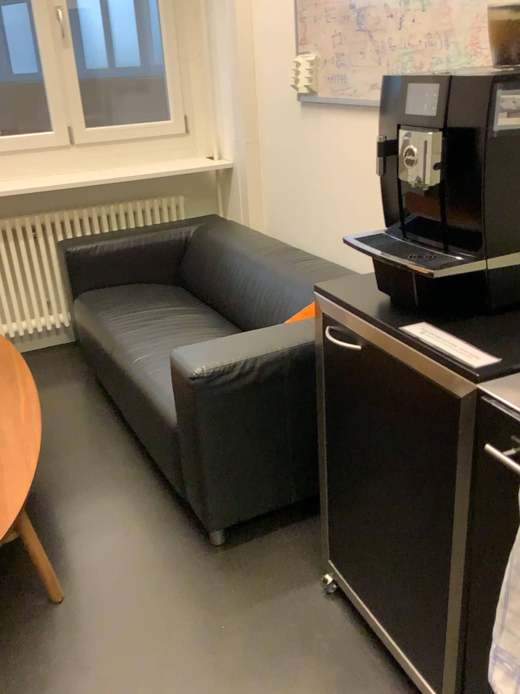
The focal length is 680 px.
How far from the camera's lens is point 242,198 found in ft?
11.3

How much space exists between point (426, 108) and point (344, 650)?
1.30m

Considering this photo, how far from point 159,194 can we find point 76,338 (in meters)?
0.87

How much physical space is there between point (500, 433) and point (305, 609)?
1.03 metres

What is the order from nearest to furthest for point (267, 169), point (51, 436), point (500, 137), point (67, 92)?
point (500, 137) → point (51, 436) → point (267, 169) → point (67, 92)

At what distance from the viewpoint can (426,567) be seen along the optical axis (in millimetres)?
1384

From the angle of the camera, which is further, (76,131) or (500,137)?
(76,131)

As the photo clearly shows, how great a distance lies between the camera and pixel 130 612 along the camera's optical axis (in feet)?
6.18

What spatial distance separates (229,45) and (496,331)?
2.48 metres

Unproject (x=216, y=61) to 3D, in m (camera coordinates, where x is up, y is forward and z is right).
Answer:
(1.41, 3.33, -0.21)

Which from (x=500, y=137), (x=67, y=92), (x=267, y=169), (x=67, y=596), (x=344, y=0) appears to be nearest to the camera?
(x=500, y=137)

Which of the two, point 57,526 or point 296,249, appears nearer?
point 57,526

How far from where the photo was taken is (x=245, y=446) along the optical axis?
1952 mm

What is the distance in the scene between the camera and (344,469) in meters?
1.65

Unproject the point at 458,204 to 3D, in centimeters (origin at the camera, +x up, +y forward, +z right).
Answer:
(27, 127, 37)

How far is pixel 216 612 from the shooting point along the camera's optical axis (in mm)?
1870

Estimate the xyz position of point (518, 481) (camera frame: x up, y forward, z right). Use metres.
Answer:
(-0.20, 1.00, 0.38)

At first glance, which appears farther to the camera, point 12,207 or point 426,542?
point 12,207

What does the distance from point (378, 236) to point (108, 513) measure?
1.41m

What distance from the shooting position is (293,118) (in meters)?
2.78

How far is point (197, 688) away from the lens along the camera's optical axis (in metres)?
1.65

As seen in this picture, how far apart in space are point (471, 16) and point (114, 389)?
1.78m

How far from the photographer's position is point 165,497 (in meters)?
2.37
